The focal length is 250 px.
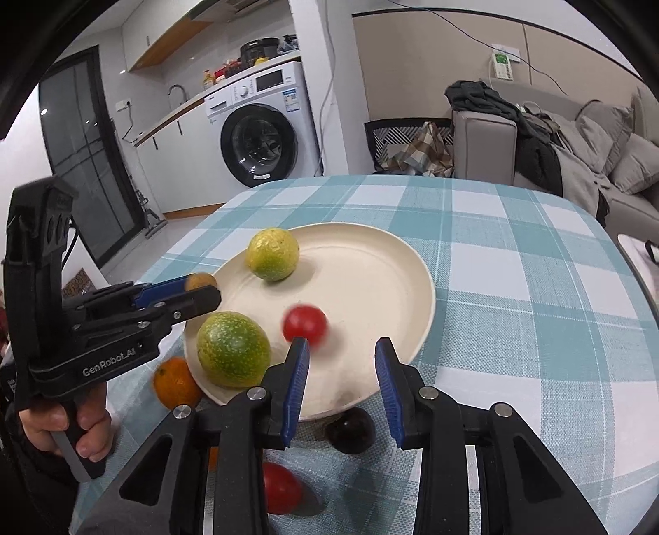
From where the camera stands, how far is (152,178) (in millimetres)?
1639

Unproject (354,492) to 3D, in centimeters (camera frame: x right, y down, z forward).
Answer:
(0.7, 11.1, 10.1)

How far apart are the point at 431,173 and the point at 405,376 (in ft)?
4.565

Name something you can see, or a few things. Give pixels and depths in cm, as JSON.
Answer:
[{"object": "blurred red tomato", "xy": [305, 324], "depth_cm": 15.2}, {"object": "cream plate", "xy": [387, 264], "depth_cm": 21.7}]

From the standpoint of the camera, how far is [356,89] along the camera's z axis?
42.84 inches

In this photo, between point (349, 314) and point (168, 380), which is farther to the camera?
point (349, 314)

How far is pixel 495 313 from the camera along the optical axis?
171 millimetres

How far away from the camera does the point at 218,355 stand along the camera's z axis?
129 millimetres

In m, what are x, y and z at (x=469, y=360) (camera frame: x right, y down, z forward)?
(0.085, 0.051, 0.149)

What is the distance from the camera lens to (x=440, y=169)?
48.48 inches

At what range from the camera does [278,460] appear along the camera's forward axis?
120 millimetres

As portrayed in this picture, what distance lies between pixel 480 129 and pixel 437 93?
794mm

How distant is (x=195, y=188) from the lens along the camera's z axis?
5.131 feet

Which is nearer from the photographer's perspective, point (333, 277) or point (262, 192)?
point (333, 277)

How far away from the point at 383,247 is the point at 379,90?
151.9 centimetres

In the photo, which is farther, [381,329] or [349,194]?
[349,194]

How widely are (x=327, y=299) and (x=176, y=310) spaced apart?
11.9 cm

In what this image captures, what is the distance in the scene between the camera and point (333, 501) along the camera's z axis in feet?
0.323
